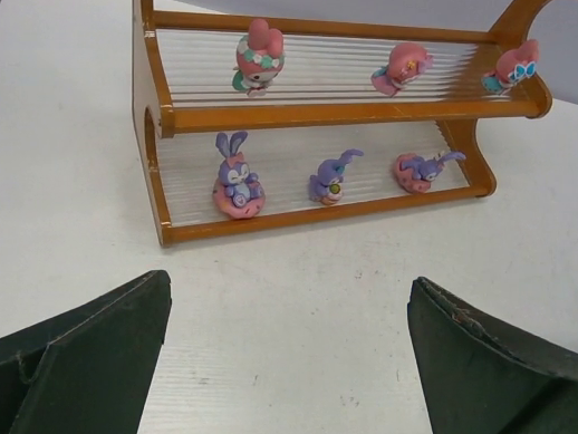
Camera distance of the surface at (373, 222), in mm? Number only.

587

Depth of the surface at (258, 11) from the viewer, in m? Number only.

0.750

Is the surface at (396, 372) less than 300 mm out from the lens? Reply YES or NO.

NO

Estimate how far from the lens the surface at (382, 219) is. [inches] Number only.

23.4

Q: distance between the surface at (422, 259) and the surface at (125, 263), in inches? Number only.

14.6

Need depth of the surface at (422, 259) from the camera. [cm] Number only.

58.2

